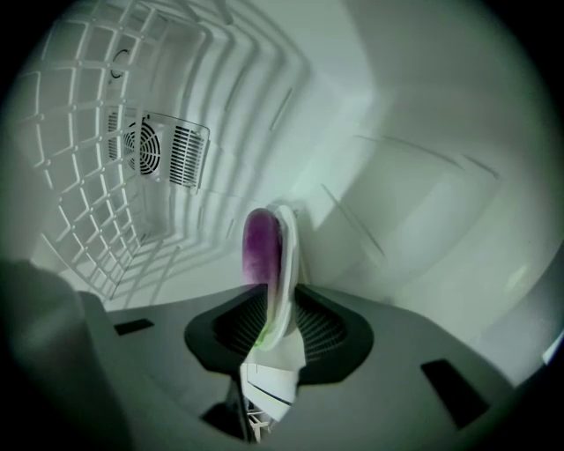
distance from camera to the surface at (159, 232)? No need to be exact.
23cm, roughly.
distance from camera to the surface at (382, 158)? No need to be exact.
8cm, roughly.
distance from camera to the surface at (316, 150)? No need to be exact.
16cm, roughly.
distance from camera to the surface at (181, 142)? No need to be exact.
14cm, roughly.
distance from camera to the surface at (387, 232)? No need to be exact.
7cm, roughly.
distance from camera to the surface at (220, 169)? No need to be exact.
18cm, roughly.
